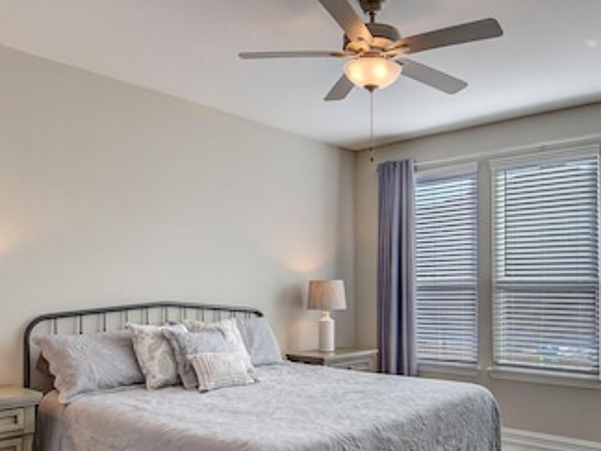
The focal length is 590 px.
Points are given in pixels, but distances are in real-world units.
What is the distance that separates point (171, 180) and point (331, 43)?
1779 mm

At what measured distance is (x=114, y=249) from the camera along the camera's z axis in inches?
169

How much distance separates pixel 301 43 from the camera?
3.55 meters

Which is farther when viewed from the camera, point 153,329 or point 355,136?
point 355,136

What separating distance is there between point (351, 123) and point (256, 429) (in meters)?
3.31

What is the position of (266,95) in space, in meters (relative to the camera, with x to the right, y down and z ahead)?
(-0.24, -0.97, 4.56)

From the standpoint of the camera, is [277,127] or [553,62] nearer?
[553,62]

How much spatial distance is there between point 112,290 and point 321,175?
2445mm

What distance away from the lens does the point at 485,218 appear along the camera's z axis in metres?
5.18

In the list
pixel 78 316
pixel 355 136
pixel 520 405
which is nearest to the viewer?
pixel 78 316

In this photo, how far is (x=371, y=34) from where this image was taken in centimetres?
272

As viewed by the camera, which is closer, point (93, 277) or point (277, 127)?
point (93, 277)

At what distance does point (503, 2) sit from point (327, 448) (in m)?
2.31

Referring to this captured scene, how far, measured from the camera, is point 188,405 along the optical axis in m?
3.11

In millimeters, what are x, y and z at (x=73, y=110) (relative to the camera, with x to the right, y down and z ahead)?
(-1501, -761, 4168)

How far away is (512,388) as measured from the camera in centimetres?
488

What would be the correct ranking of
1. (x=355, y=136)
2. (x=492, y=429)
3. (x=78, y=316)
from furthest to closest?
(x=355, y=136) > (x=78, y=316) > (x=492, y=429)

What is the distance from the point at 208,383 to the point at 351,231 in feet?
9.75

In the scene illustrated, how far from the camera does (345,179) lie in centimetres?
617

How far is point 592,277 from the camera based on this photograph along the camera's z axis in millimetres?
4500

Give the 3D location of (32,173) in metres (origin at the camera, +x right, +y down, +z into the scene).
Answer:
(-1.68, -0.32, 3.96)

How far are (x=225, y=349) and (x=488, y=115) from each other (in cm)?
294

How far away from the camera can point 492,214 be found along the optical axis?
5.14 m
